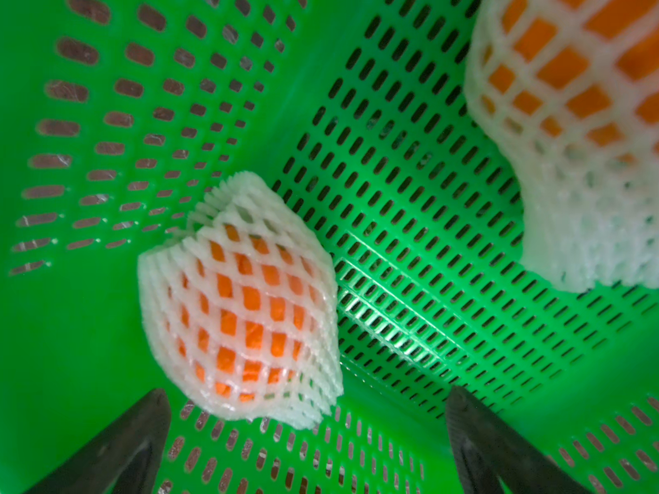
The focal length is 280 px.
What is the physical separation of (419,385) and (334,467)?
61 mm

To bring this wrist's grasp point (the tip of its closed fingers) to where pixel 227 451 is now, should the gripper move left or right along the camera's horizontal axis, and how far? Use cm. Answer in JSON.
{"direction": "left", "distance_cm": 3.1}

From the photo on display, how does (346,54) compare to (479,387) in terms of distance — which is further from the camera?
(479,387)

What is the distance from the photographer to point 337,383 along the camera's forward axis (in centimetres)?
11.7

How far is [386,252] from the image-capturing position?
0.449 ft

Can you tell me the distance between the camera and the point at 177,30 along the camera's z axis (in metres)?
0.060

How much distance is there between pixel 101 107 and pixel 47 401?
0.258 ft

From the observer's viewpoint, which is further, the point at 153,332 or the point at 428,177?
the point at 428,177

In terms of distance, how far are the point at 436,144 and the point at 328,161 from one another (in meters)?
0.045

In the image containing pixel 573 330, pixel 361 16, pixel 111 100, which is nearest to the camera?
pixel 111 100

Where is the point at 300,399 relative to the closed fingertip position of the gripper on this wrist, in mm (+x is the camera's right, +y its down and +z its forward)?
(-2, 4, 9)

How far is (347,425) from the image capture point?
148 millimetres

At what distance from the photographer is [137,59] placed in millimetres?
57

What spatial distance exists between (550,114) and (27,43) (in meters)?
0.102

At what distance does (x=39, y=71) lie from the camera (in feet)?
0.140

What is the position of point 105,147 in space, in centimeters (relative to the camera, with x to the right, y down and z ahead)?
(-5.4, -2.3, 6.2)

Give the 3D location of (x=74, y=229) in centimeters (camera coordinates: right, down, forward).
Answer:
(-6.7, -0.4, 6.7)

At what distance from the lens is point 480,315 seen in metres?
0.144

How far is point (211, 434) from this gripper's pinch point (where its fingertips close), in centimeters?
4.3

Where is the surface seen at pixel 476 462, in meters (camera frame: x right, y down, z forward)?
(0.042, 0.058, 0.085)

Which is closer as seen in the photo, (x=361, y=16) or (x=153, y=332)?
(x=153, y=332)

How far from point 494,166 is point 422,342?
0.085m

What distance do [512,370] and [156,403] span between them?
0.538ft

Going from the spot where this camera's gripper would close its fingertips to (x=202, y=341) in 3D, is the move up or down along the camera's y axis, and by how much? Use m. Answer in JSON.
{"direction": "up", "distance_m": 0.024}

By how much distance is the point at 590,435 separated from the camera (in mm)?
144

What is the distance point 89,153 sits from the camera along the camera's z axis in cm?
5.9

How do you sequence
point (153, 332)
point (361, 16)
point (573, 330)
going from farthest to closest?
point (573, 330), point (361, 16), point (153, 332)
